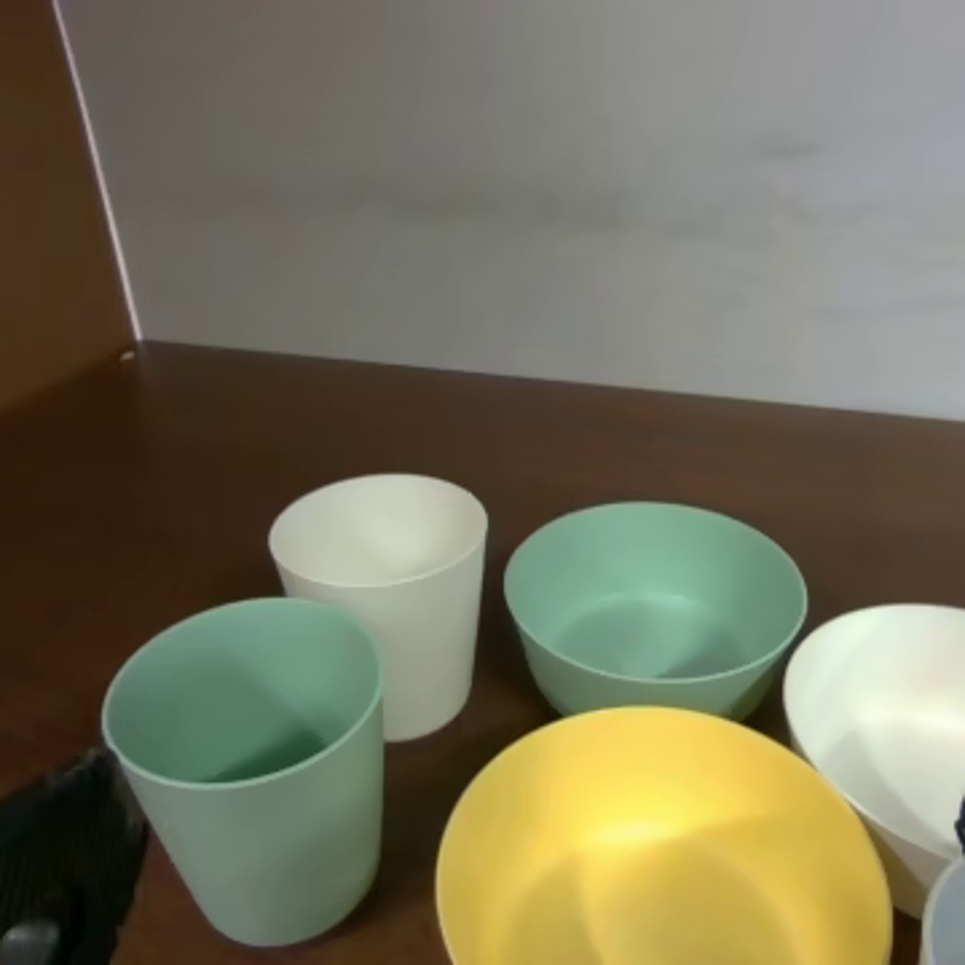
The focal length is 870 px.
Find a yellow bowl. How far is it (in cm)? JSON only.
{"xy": [655, 845], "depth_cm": 28.7}
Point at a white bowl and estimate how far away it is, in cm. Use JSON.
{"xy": [918, 682], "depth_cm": 34.1}
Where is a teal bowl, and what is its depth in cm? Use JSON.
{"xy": [655, 591], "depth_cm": 40.9}
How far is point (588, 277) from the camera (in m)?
0.613
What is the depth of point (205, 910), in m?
0.254
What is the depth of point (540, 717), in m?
0.348
